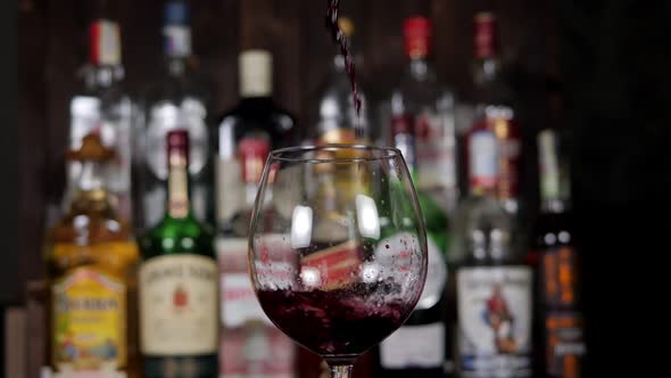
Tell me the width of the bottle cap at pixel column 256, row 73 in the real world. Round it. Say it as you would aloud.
three centimetres
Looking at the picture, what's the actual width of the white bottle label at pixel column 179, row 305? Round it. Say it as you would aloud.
seven centimetres
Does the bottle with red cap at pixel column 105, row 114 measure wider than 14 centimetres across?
no
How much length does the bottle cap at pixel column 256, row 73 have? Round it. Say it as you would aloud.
four centimetres
